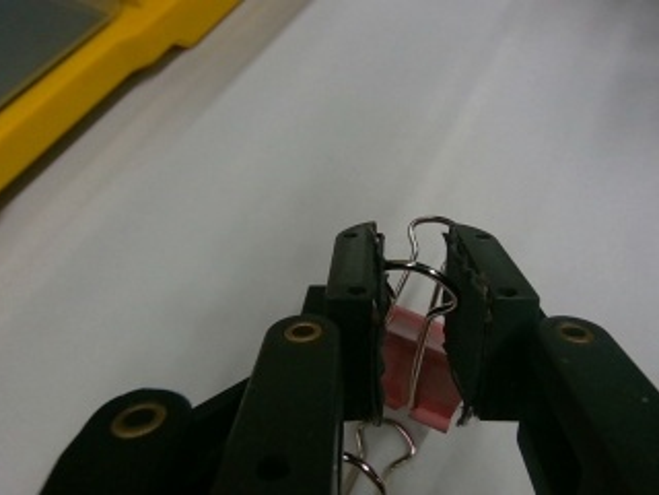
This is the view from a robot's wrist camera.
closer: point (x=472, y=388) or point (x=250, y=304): point (x=472, y=388)
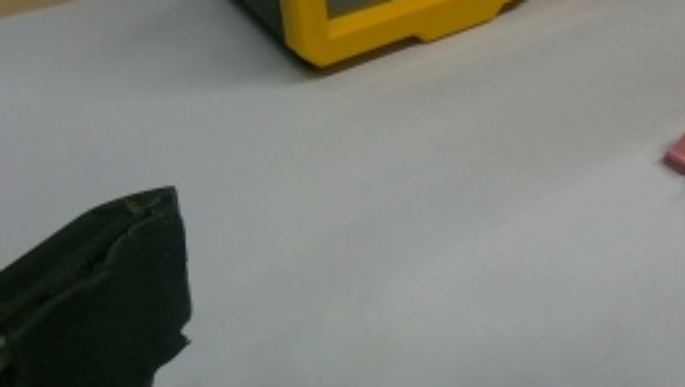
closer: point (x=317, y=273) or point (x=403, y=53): point (x=317, y=273)
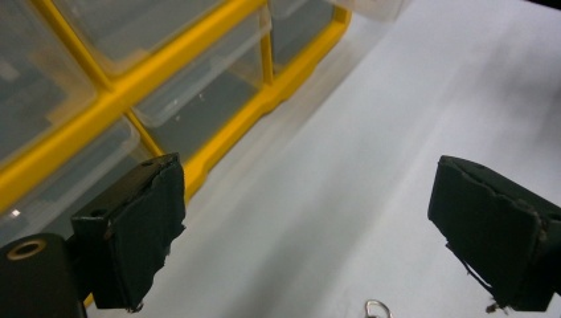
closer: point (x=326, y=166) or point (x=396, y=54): point (x=326, y=166)
